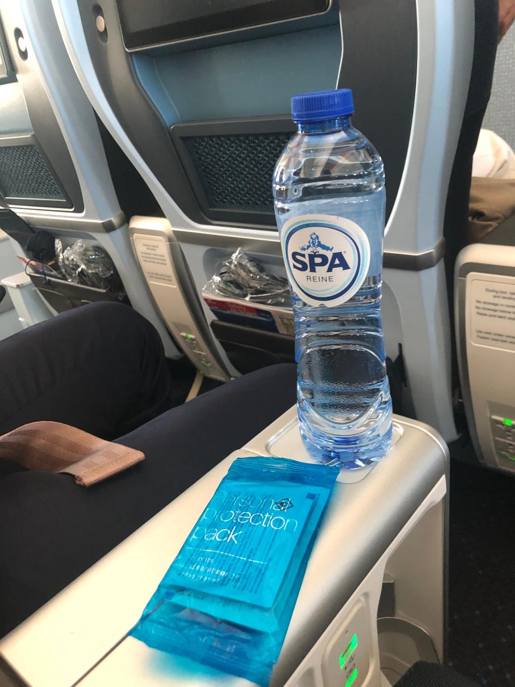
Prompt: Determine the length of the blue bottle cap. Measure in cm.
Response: 2.9

